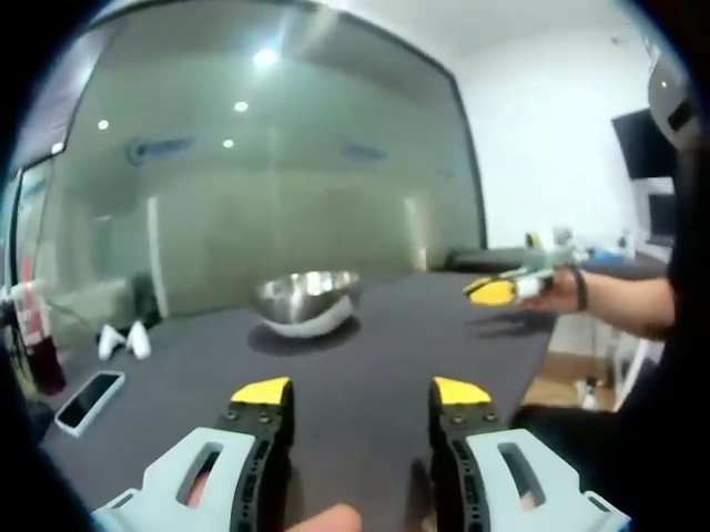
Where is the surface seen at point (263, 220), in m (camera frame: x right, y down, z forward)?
(-0.315, -0.158, 0.698)

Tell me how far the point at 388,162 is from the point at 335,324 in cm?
86.0

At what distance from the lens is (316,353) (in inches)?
12.59

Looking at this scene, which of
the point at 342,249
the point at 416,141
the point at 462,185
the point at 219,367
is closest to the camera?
the point at 219,367

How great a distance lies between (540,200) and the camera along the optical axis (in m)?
1.118

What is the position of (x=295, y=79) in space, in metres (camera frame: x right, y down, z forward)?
(-0.265, -0.761, 0.685)

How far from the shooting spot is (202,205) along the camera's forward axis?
1.886 feet

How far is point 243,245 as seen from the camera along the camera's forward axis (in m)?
0.669

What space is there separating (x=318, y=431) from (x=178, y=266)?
0.657 metres

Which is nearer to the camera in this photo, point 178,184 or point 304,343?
point 304,343

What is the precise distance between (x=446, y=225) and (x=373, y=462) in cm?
125.5

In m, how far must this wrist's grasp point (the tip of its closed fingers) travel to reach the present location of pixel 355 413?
0.106

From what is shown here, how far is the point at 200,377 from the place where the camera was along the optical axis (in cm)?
23.9

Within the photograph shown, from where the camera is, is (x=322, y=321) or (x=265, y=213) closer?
(x=322, y=321)

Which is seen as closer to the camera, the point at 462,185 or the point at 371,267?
the point at 371,267

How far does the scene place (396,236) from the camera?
1026 millimetres

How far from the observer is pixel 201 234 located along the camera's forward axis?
0.584 metres

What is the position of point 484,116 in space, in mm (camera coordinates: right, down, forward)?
(865, -1078, 1238)

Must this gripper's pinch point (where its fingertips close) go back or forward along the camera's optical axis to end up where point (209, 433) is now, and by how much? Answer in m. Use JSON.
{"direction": "back", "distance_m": 0.074}

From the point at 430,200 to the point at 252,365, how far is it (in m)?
1.119

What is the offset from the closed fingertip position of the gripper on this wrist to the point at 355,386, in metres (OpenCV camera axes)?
(-0.004, 0.077, 0.110)

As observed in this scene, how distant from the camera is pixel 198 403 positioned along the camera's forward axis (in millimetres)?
184

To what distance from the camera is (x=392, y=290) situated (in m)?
0.643

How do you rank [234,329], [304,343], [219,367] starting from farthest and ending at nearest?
[234,329]
[304,343]
[219,367]

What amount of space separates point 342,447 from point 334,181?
83.9cm

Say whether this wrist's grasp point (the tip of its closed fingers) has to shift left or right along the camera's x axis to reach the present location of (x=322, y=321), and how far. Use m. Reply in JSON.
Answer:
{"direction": "left", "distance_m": 0.055}

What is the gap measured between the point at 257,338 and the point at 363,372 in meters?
0.221
